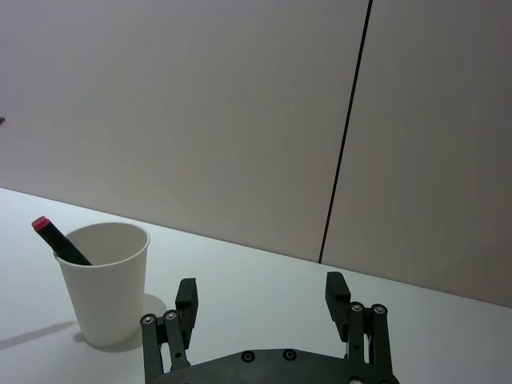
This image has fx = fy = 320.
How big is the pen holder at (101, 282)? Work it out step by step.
Actual size ≈ 12.9 cm
Opposite edges: (94, 346), (105, 223)
Size in pixels = √((105 − 94)² + (346 − 223)²) = 123 px
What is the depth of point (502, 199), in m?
0.396
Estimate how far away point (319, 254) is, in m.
0.508
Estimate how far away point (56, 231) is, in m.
0.278
